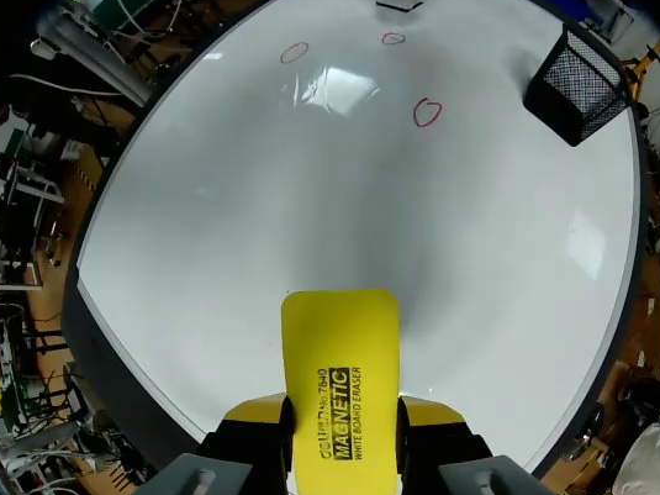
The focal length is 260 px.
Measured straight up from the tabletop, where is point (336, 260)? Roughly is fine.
approx. 0 centimeters
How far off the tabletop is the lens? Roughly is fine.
approx. 18 centimeters
